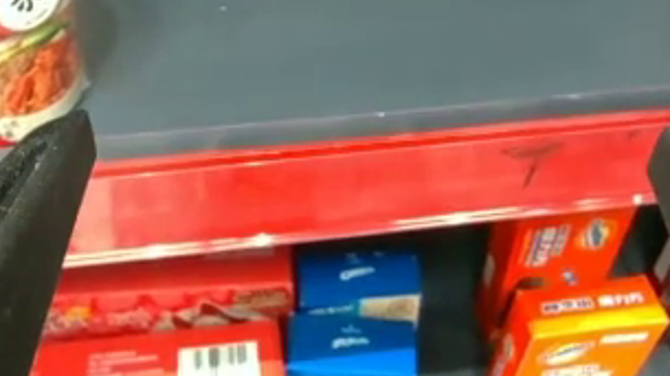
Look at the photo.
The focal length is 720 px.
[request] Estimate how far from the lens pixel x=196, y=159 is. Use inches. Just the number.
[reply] 11.0
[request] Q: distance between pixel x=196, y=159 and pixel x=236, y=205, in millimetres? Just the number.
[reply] 25
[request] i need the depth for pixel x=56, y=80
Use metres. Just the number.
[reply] 0.274
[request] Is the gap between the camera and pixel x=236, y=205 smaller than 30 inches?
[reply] yes
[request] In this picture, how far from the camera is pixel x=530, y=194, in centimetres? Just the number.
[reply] 30.4
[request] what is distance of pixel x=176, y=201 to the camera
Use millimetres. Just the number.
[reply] 284
